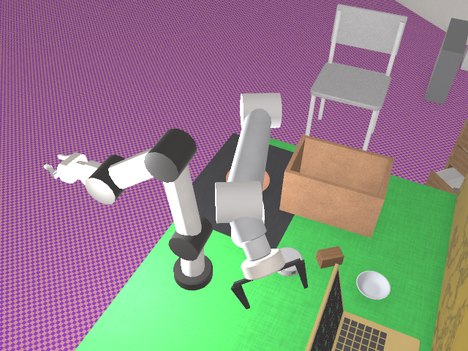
Estimate how far the bowl at [373, 285] lies from the block at [329, 257] in the physical scene.
Answer:
About 0.14 metres.
Is the camera more than 3 metres away from the bowl at [373, 285]? Yes or no?
Answer:
No.
Could you estimate how far the block at [329, 257] is from the camera?
Answer:
About 1.32 metres.
What's the distance to pixel [71, 11] from the camera position?
Answer:
About 4.64 metres.
How far is pixel [233, 265] located from pixel [71, 11]?
Answer:
About 4.16 metres.
which one is more distant pixel [1, 83] or pixel [158, 187]
Answer:
Pixel [1, 83].
What's the camera's distance to pixel [233, 265]?
Answer:
About 1.34 metres.
